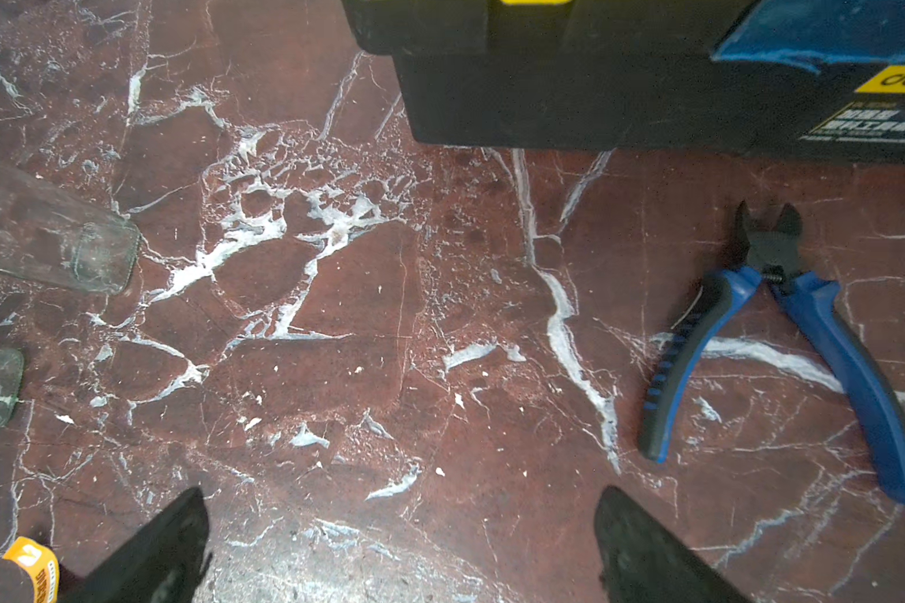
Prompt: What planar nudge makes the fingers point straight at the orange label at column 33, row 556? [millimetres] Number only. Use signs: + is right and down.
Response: -244, 178

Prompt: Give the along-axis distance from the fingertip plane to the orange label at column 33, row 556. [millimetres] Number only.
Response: 92

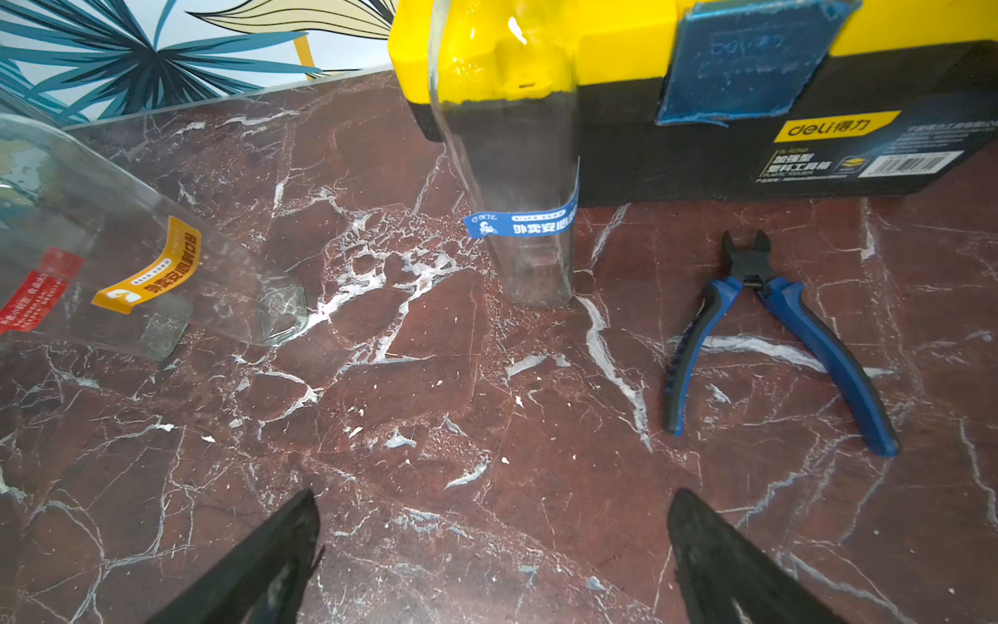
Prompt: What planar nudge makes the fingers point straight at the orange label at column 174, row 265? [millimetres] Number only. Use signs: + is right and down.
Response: -200, -12

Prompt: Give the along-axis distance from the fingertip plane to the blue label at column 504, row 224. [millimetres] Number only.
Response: 116

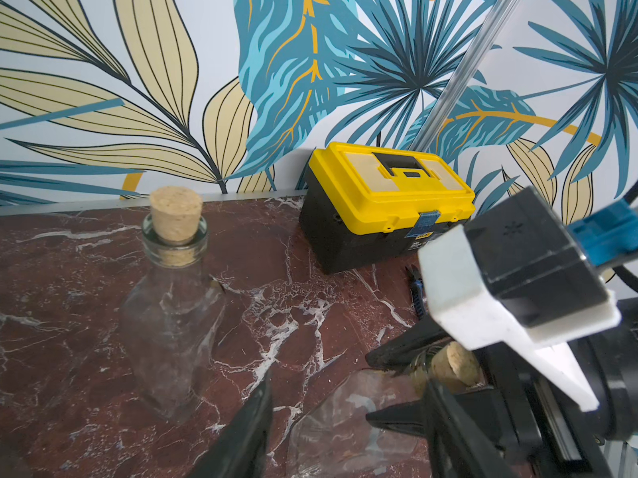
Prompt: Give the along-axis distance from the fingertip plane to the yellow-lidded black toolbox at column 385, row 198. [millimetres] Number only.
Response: 337

